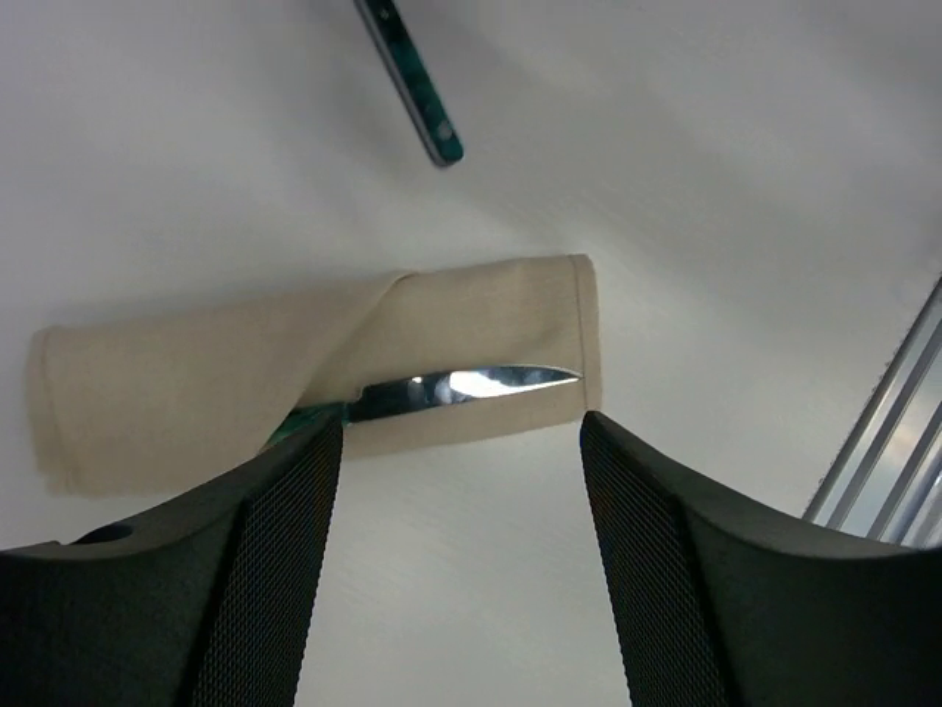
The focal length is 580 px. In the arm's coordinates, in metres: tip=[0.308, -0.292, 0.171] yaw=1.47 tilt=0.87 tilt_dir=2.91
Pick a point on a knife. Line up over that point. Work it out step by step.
Knife: at (430, 391)
Spot straight below the gripper: (418, 387)
Gap right in the picture ≈ 0.005 m
Gap up in the picture ≈ -0.002 m
Picture right, in the arm's axes = (cos(yaw), sin(yaw)) = (cos(1.47), sin(1.47)) = (0.101, 0.995)
Picture up, in the arm's axes = (-sin(yaw), cos(yaw)) = (-0.995, 0.101)
Move = gap right · picture right + gap up · picture up = 0.005 · (0.101, 0.995) + (-0.002) · (-0.995, 0.101) = (0.002, 0.005) m
Goal = tip + move = (0.308, -0.292) + (0.002, 0.005) = (0.310, -0.287) m
Length of the move = √(0.002² + 0.005²) = 0.005 m
Lined up before moving (within 0.02 m)? 0.005 < 0.02, so yes
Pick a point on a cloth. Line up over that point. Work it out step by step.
Cloth: at (144, 405)
Spot straight below the gripper: (418, 387)
Gap right in the picture ≈ -0.124 m
Gap up in the picture ≈ -0.007 m
Picture right, in the arm's axes = (cos(yaw), sin(yaw)) = (cos(1.47), sin(1.47)) = (0.101, 0.995)
Picture up, in the arm's axes = (-sin(yaw), cos(yaw)) = (-0.995, 0.101)
Move = gap right · picture right + gap up · picture up = -0.124 · (0.101, 0.995) + (-0.007) · (-0.995, 0.101) = (-0.006, -0.124) m
Goal = tip + move = (0.308, -0.292) + (-0.006, -0.124) = (0.302, -0.416) m
Length of the move = √((-0.006)² + (-0.124)²) = 0.124 m
Lined up before moving (within 0.02 m)? 0.124 ≥ 0.02, so no
